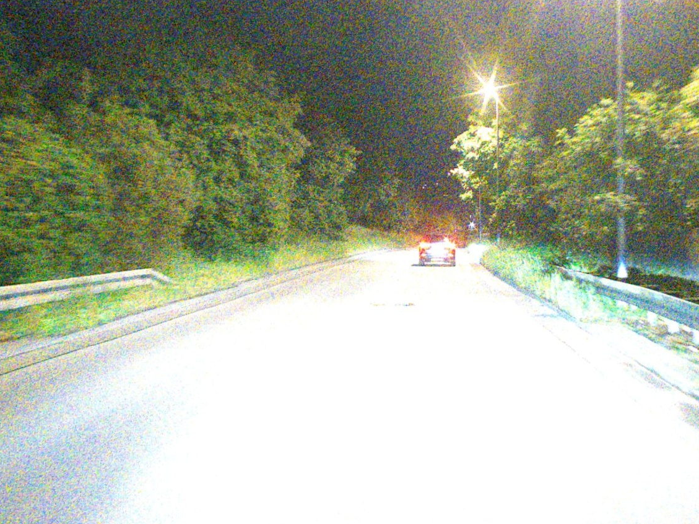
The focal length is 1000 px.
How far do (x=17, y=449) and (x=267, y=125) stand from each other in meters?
25.5

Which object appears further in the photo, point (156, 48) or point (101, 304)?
point (156, 48)

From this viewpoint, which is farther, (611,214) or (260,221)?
(260,221)

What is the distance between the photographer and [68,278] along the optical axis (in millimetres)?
15735

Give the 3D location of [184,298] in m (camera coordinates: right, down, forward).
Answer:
(-3.41, 0.72, 21.29)

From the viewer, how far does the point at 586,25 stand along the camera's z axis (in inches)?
1251

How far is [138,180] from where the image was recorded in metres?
23.0

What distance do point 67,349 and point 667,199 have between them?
10.7m

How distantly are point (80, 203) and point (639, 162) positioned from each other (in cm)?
914

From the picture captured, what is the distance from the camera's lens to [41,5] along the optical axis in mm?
68513

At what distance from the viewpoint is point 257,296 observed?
2401cm

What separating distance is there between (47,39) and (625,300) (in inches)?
2265

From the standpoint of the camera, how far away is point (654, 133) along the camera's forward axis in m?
16.1

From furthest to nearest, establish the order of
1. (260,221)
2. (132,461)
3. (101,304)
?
(260,221)
(101,304)
(132,461)

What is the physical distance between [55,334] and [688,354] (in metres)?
8.23

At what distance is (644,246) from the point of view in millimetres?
19736

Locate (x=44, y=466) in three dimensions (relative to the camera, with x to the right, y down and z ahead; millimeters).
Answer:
(-1959, 1258, 6758)

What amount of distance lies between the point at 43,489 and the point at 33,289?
8574 mm

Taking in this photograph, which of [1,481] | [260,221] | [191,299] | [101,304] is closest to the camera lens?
[1,481]

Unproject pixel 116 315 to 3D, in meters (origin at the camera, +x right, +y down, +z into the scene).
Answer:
(-3.67, 0.81, 16.40)

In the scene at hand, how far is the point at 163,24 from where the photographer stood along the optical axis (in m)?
38.9

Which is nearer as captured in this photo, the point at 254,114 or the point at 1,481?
the point at 1,481

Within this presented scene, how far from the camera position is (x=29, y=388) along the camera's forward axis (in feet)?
32.3
